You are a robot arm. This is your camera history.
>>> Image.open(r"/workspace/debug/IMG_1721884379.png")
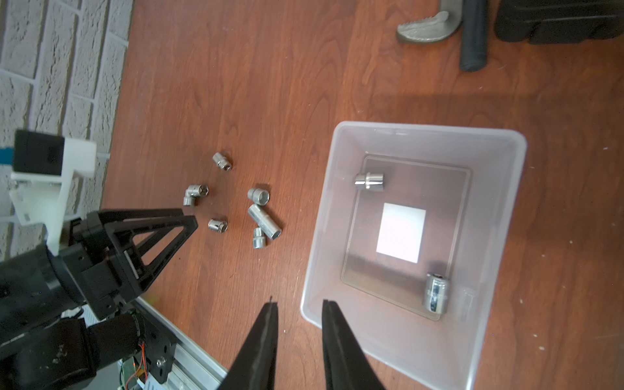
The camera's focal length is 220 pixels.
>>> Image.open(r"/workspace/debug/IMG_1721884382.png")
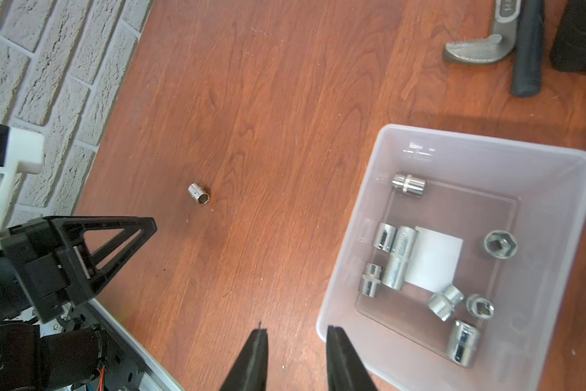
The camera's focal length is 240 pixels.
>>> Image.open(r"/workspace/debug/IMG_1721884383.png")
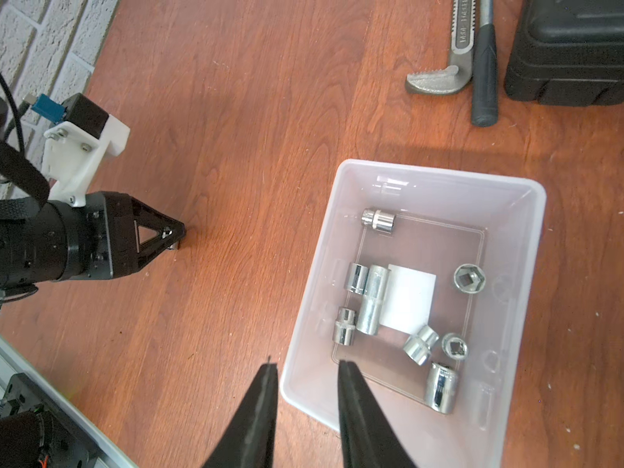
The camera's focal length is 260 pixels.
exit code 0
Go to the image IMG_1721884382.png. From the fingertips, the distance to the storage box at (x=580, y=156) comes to 16.4 centimetres.
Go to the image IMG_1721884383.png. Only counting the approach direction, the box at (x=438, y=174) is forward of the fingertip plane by 8.7 centimetres.
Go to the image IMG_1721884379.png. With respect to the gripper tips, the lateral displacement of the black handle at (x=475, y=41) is 14.1 centimetres to the right.
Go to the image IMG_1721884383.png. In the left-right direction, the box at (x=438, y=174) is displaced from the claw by 7.3 centimetres to the right.
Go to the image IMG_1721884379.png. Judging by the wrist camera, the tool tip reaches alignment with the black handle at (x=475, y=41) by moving up.
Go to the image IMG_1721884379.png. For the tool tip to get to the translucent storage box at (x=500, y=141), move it 11.4 centimetres to the right, 5.5 centimetres up and 6.4 centimetres forward.
